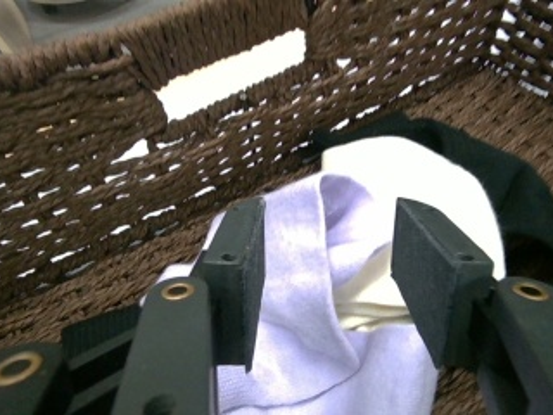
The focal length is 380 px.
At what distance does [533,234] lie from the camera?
0.14 m

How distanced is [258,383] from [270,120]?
12.5cm

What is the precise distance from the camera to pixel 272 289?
5.85 inches

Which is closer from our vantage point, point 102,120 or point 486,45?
point 102,120

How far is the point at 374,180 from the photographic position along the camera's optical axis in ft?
0.56

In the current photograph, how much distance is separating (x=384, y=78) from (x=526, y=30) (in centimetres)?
9.6

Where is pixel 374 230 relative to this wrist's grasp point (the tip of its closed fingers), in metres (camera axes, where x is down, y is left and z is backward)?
(0.004, -0.028, -0.048)

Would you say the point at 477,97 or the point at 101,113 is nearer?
the point at 101,113

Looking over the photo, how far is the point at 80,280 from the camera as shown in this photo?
0.660ft

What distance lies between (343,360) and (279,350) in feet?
0.09

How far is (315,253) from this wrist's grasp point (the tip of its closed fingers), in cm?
3.3

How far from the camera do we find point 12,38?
1.24m

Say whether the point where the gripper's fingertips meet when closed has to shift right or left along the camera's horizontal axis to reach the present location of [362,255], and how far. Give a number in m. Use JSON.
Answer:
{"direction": "right", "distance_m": 0.020}

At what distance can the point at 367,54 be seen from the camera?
0.20m

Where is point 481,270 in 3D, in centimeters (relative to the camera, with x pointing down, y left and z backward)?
(1.2, -3.9, -6.9)

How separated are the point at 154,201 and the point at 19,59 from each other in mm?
90

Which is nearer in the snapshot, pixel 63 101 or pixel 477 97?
pixel 63 101

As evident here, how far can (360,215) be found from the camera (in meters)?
0.16

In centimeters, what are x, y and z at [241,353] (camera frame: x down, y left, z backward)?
(3.0, 0.7, -7.8)

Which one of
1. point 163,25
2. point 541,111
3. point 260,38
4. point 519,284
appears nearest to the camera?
point 519,284

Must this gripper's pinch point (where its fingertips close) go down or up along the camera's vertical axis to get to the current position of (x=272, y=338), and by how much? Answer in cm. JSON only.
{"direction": "down", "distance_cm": 4.8}

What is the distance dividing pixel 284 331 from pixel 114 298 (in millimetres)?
95

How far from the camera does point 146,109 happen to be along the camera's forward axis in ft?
0.53

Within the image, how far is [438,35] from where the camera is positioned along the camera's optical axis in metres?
0.22

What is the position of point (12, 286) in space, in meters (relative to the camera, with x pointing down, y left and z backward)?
(0.041, 0.138, -0.199)

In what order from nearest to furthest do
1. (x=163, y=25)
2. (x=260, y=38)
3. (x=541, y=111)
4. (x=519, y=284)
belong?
1. (x=519, y=284)
2. (x=163, y=25)
3. (x=260, y=38)
4. (x=541, y=111)
